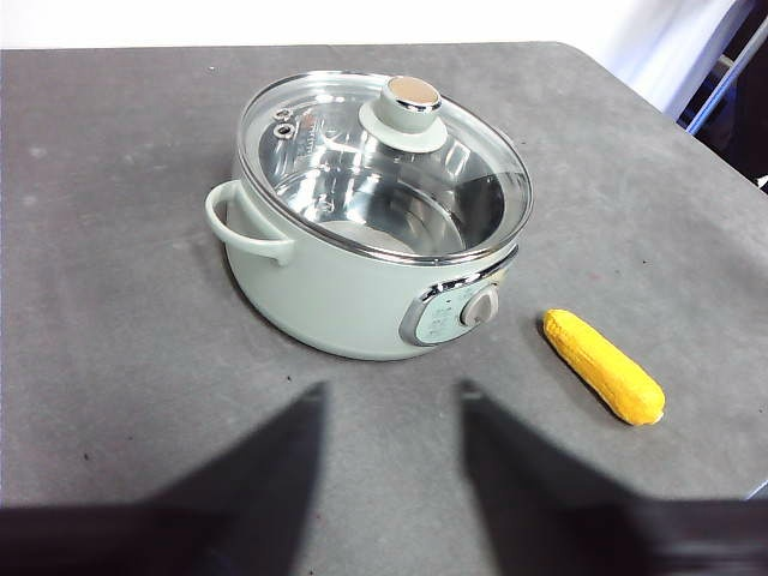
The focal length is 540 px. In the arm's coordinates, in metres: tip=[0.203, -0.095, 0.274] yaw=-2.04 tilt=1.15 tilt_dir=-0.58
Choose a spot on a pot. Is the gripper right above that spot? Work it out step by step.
Pot: at (347, 300)
Spot straight below the gripper: below the image
Error right in the image: about 0.008 m
Error up in the image: about 0.192 m
Image right, in the arm's axes = (cos(yaw), sin(yaw)) = (cos(-2.04), sin(-2.04)) = (-0.452, -0.892)
Image up, in the arm's axes = (-sin(yaw), cos(yaw)) = (0.892, -0.452)
Move = error right * image right + error up * image up = 0.008 * (-0.452, -0.892) + 0.192 * (0.892, -0.452) = (0.168, -0.094) m
Goal = tip + move = (0.203, -0.095) + (0.168, -0.094) = (0.371, -0.189) m
Distance to move = sqrt(0.168^2 + (-0.094)^2) = 0.193 m
Lined up (within 0.02 m)? 0.193 >= 0.02, so no
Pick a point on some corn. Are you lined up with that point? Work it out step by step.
Corn: at (603, 367)
Spot straight below the gripper: below the image
Error right in the image: about 0.246 m
Error up in the image: about 0.213 m
Image right, in the arm's axes = (cos(yaw), sin(yaw)) = (cos(-2.04), sin(-2.04)) = (-0.452, -0.892)
Image up, in the arm's axes = (-sin(yaw), cos(yaw)) = (0.892, -0.452)
Move = error right * image right + error up * image up = 0.246 * (-0.452, -0.892) + 0.213 * (0.892, -0.452) = (0.079, -0.316) m
Goal = tip + move = (0.203, -0.095) + (0.079, -0.316) = (0.282, -0.411) m
Distance to move = sqrt(0.079^2 + (-0.316)^2) = 0.326 m
Lined up (within 0.02 m)? 0.326 >= 0.02, so no
